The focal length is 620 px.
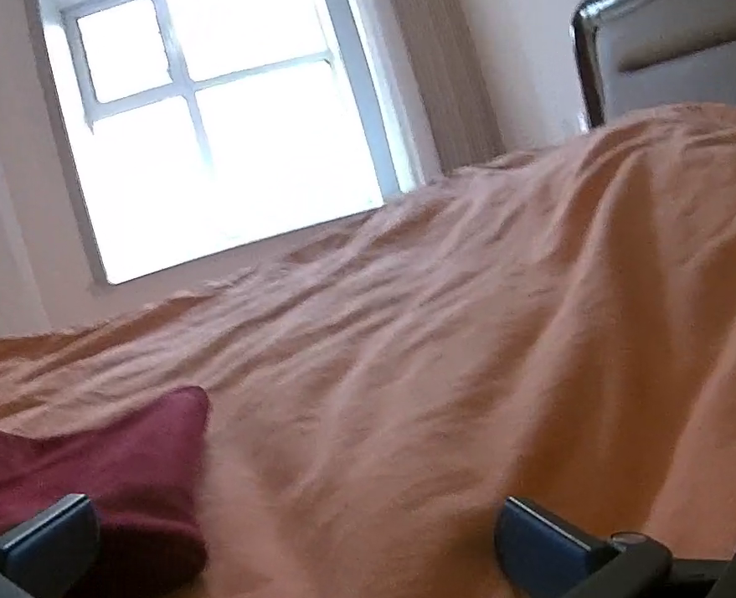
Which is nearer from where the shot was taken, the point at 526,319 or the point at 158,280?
the point at 526,319

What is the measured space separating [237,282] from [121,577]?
568 millimetres

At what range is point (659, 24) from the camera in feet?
4.332

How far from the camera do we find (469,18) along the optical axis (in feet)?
8.522

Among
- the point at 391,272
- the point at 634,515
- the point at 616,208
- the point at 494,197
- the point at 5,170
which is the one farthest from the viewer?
the point at 5,170

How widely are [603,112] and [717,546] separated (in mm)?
1722

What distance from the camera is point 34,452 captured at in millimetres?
298

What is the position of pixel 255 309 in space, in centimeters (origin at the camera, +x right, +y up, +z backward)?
(-9.9, -0.9, -54.4)

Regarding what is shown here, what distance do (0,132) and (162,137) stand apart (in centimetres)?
84.6

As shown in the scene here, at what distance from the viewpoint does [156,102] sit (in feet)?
9.701

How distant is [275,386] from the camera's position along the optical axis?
1.087 ft

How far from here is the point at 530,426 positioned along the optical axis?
184mm

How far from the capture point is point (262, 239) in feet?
8.776

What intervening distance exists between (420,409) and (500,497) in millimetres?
84

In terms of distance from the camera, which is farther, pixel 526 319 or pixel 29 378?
pixel 29 378

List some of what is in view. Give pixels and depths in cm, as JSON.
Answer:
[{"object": "orange bedspread", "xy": [542, 358], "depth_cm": 23.9}]

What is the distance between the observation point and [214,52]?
119.73 inches

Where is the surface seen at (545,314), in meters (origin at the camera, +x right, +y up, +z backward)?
(0.085, -0.006, -0.290)
